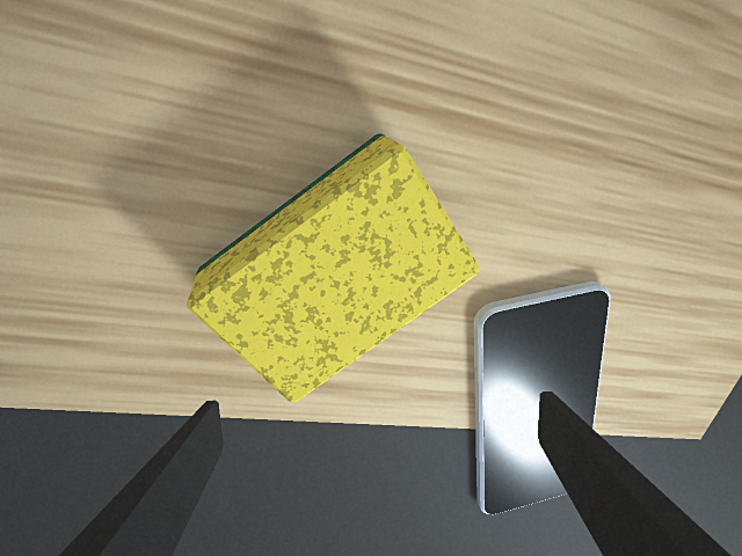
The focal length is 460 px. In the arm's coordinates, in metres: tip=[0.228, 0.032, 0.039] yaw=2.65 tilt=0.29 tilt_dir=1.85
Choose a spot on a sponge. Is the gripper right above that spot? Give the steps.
Sponge: at (333, 270)
Going straight down, the gripper lands at: (342, 305)
Offset right in the picture ≈ -0.003 m
Offset up in the picture ≈ 0.016 m
Picture right, in the arm's axes = (cos(yaw), sin(yaw)) = (cos(2.65), sin(2.65)) = (-0.882, 0.472)
Picture up, in the arm's axes = (-sin(yaw), cos(yaw)) = (-0.472, -0.882)
Move = offset right × picture right + offset up × picture up = -0.003 × (-0.882, 0.472) + 0.016 × (-0.472, -0.882) = (-0.005, -0.016) m
New position = tip + move = (0.228, 0.032) + (-0.005, -0.016) = (0.223, 0.016) m
Distance to move = √((-0.005)² + (-0.016)²) = 0.017 m
Lined up (within 0.02 m)? 0.017 < 0.02, so yes
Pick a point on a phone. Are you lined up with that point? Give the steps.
Phone: at (514, 379)
Going straight down, the gripper lands at: (342, 305)
Offset right in the picture ≈ 0.093 m
Offset up in the picture ≈ -0.070 m
Picture right, in the arm's axes = (cos(yaw), sin(yaw)) = (cos(2.65), sin(2.65)) = (-0.882, 0.472)
Picture up, in the arm's axes = (-sin(yaw), cos(yaw)) = (-0.472, -0.882)
Move = offset right × picture right + offset up × picture up = 0.093 × (-0.882, 0.472) + (-0.070) × (-0.472, -0.882) = (-0.049, 0.106) m
New position = tip + move = (0.228, 0.032) + (-0.049, 0.106) = (0.179, 0.138) m
Distance to move = √((-0.049)² + 0.106²) = 0.117 m
Lined up (within 0.02 m)? 0.117 ≥ 0.02, so no
